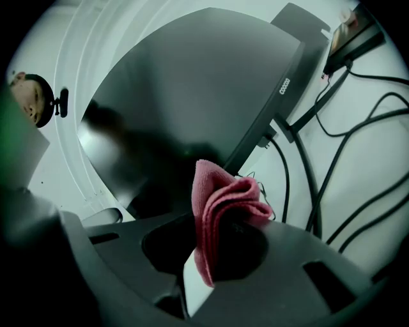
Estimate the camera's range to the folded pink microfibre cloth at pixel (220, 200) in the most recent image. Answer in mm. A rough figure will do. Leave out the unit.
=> 76
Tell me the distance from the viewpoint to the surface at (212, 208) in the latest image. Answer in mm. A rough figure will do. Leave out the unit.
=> 76
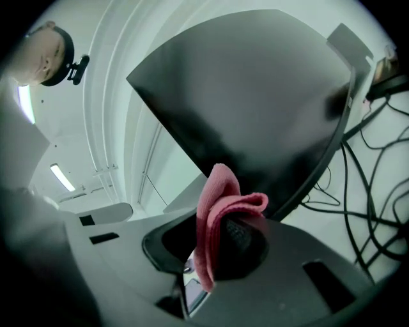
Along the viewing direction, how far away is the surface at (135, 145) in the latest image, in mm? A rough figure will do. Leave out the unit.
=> 1073
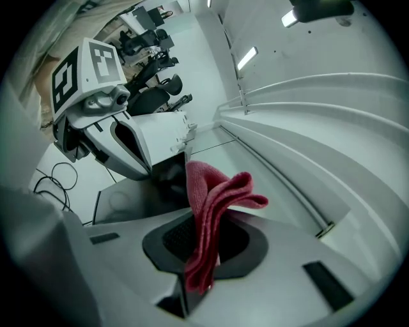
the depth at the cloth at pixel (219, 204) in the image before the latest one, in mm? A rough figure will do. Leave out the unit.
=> 79
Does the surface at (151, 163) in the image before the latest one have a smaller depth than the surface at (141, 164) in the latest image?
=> No
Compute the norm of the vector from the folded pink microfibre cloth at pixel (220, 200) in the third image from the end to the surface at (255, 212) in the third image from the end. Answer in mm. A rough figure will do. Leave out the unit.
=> 34
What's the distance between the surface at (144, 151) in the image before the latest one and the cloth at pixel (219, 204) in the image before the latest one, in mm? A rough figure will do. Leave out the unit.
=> 1507
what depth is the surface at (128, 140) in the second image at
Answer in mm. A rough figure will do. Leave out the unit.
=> 1042
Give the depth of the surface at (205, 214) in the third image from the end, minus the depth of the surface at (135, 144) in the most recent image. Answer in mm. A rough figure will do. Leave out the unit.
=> -50
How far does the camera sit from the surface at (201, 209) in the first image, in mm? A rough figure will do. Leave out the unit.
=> 85
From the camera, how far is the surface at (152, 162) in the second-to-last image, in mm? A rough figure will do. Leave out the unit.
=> 1430
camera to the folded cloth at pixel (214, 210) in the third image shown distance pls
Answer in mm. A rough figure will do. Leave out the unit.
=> 79
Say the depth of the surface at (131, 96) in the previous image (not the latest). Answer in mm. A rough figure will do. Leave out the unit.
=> 703
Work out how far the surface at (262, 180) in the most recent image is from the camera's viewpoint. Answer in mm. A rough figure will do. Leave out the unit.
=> 785
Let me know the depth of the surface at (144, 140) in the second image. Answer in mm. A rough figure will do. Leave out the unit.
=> 1101
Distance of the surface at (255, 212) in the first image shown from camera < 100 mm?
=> Yes
